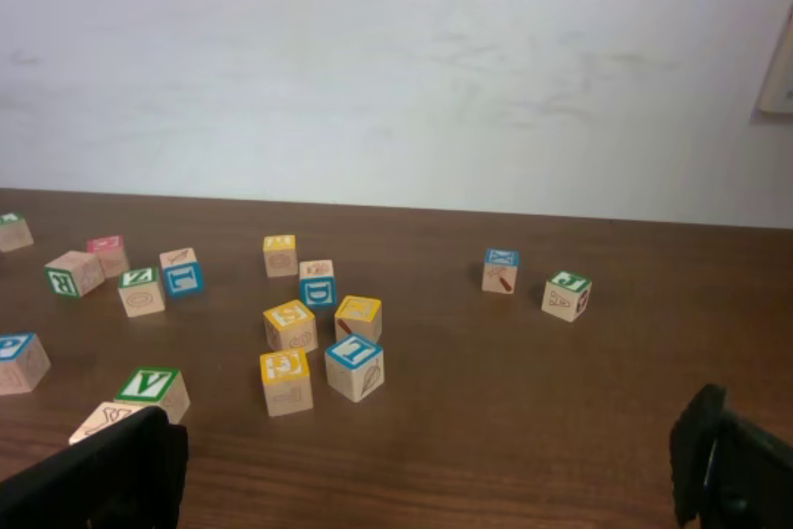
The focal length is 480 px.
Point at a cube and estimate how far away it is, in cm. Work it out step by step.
Pixel: (9, 365)
Edges: (6, 336), (13, 393)
Size in pixels = sqrt((13 - 6)^2 + (393 - 336)^2) = 57 px
Physical size: about 4.1 cm
Distance = focal length * physical size / size in pixels = 480 * 4.1 / 57 = 34.5 cm
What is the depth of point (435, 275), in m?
0.485
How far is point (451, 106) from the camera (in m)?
0.566
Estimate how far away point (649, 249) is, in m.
0.544
